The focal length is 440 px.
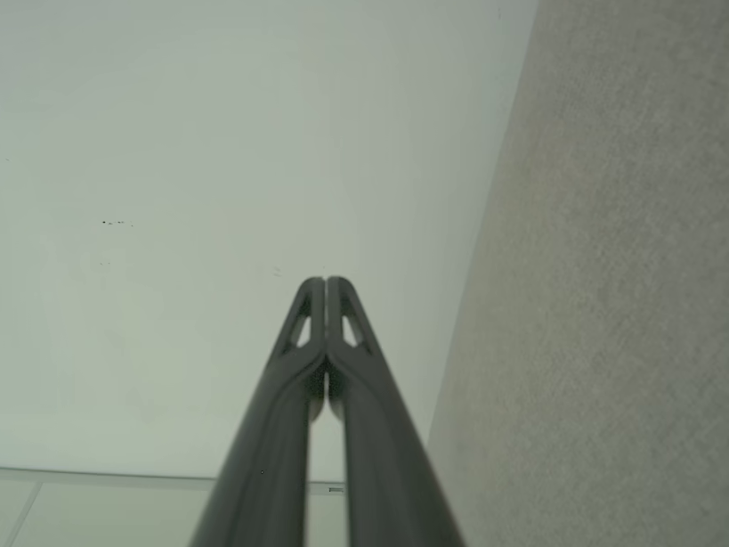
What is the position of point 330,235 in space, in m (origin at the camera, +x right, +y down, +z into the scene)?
(-0.052, -0.059, 0.661)

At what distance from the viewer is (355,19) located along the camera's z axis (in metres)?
0.491

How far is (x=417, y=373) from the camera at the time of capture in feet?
2.816

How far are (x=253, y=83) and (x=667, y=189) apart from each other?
0.475 m

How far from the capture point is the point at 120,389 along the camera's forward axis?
83.6 cm

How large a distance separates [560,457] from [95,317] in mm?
747

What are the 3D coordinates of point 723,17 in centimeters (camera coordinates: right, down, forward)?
(12.6, -9.0, 15.6)

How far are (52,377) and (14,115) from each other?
53.5 centimetres

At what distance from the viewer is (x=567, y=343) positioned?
25.5cm

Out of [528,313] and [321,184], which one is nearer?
[528,313]

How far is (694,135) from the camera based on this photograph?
0.170 metres

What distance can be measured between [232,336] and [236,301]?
0.081 meters

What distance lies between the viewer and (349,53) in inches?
20.11

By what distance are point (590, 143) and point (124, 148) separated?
55.8 centimetres

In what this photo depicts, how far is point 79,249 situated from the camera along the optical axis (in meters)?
0.641

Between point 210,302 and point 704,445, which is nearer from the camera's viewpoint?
point 704,445

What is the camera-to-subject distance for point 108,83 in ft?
1.667

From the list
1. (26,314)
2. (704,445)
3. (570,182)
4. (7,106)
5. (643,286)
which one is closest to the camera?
(704,445)

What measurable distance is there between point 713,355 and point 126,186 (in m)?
0.649

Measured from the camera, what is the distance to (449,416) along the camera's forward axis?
508mm

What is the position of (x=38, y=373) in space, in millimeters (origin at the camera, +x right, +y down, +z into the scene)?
(-647, 201, 801)

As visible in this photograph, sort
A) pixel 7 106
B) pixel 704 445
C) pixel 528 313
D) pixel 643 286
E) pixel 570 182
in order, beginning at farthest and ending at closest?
1. pixel 7 106
2. pixel 528 313
3. pixel 570 182
4. pixel 643 286
5. pixel 704 445

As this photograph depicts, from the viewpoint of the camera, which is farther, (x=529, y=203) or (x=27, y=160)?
(x=27, y=160)
